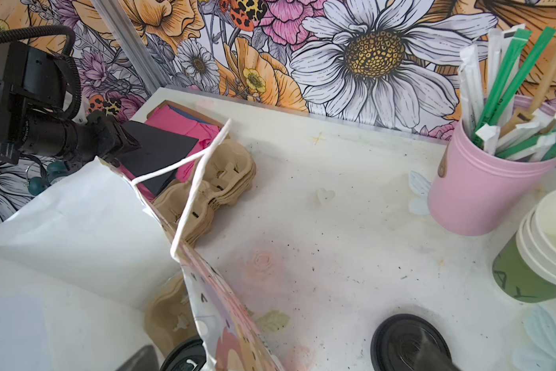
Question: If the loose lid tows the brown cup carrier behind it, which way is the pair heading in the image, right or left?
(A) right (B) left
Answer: A

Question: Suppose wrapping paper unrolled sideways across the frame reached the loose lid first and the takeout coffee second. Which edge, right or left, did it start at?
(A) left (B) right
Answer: B

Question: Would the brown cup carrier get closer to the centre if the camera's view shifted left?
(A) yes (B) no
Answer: A

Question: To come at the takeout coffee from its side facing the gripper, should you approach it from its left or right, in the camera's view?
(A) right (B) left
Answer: A

